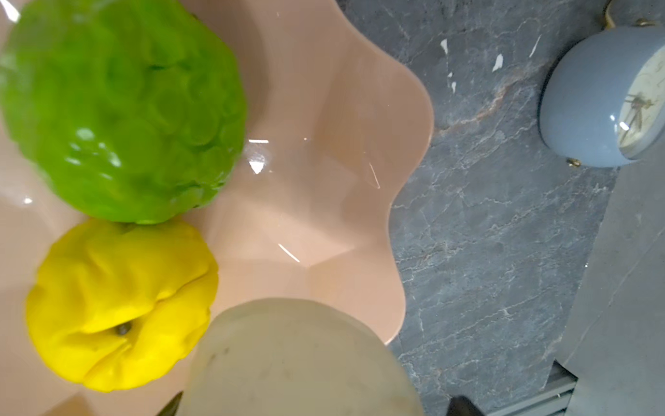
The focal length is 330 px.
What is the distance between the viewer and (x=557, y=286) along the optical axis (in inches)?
13.32

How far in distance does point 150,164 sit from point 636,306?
1.592ft

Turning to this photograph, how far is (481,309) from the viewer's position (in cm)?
30.0

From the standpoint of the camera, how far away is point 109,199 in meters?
0.099

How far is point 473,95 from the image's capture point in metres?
0.228

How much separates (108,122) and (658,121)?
1.080 ft

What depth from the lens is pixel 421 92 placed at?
131mm

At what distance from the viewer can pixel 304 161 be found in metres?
0.189

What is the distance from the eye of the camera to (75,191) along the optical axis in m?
0.097

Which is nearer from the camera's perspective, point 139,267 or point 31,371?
point 139,267

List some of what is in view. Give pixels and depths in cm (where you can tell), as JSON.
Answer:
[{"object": "green fruit", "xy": [118, 99], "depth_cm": 9.1}, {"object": "peach plate", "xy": [334, 84]}]

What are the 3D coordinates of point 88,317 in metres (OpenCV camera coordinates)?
(-0.082, 0.035, 0.106)

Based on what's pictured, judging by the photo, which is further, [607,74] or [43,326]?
[607,74]

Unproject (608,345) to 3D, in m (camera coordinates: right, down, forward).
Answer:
(0.328, 0.154, 0.385)

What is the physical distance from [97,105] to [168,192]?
1.19 inches

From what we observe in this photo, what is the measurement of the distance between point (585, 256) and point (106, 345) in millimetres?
415

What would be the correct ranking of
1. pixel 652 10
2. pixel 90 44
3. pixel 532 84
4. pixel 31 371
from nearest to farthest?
pixel 90 44 → pixel 31 371 → pixel 532 84 → pixel 652 10

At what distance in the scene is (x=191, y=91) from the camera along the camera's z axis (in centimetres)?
10.4
